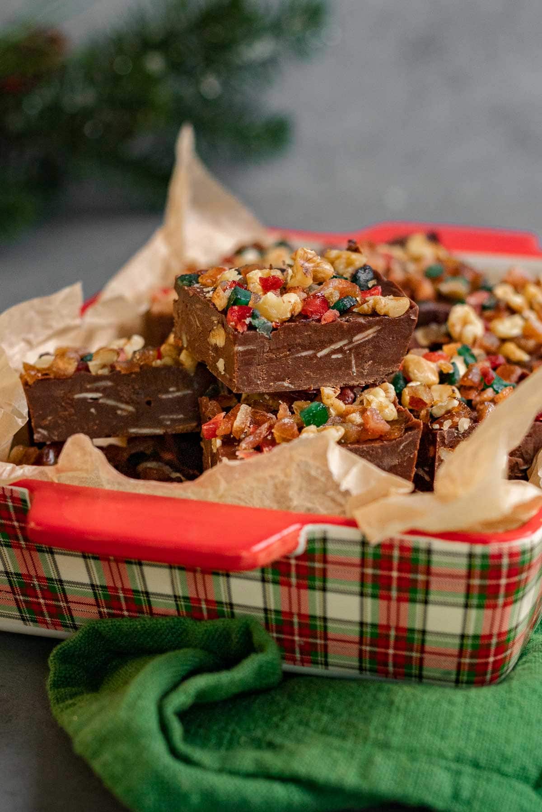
Depth reading at the chocolate fudge square at x=293, y=327?
Answer:
~311 millimeters.
Hey, which is nearer the camera, the spot at pixel x=503, y=348 or the red dish handle at x=161, y=528?
Answer:
The red dish handle at x=161, y=528.
What is the distance between the spot at pixel x=317, y=270 and the chocolate fudge square at x=293, y=327, measured point to point?
Answer:
~23 millimeters.
Give the depth of the spot at pixel x=361, y=332 relative to the camera.
Answer:
~315 millimeters.
What distance separates the spot at pixel x=317, y=270 from the camera?
Answer:
~327 millimeters.
